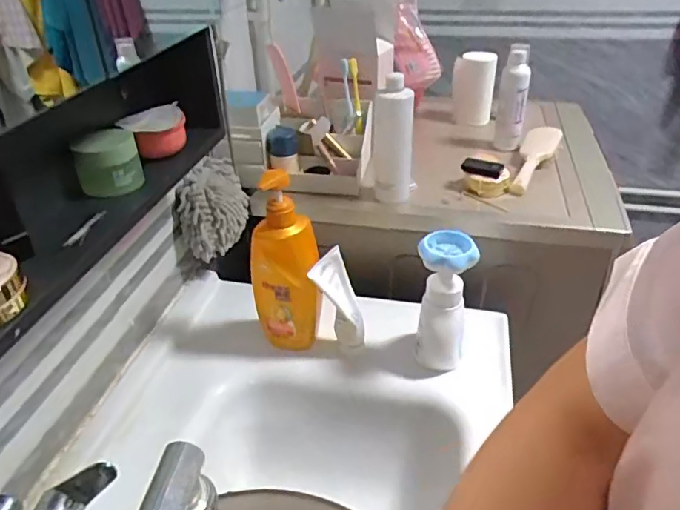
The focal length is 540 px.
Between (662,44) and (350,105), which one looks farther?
(662,44)

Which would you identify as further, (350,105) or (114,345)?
(350,105)

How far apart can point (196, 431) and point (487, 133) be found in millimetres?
841

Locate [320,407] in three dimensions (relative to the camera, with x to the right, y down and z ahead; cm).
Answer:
(-2.7, 21.1, 74.4)

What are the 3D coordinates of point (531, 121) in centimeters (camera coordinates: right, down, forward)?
(45.3, -31.7, 127.1)

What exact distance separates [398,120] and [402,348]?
0.344 m

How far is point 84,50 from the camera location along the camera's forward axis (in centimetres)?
216.0

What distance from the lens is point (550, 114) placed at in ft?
4.153

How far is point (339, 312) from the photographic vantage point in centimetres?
74.7

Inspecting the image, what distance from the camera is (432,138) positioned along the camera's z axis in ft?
3.584

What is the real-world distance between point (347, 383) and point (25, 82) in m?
2.236

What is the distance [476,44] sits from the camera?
1.785 meters

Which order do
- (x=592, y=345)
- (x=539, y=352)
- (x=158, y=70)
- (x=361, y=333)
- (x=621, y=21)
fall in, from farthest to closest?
(x=621, y=21), (x=539, y=352), (x=361, y=333), (x=158, y=70), (x=592, y=345)

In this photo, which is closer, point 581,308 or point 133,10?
point 581,308

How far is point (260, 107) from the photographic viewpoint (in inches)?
34.67

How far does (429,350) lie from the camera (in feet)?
2.381

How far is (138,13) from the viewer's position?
183.4 cm

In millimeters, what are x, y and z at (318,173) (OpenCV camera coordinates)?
(-36, -137, 907)

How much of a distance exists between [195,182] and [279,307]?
232mm

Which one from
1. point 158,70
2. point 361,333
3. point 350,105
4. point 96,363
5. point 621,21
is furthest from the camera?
point 621,21

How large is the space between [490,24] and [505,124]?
3.077 ft

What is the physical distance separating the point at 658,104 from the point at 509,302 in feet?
5.209

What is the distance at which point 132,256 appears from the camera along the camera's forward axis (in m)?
0.715
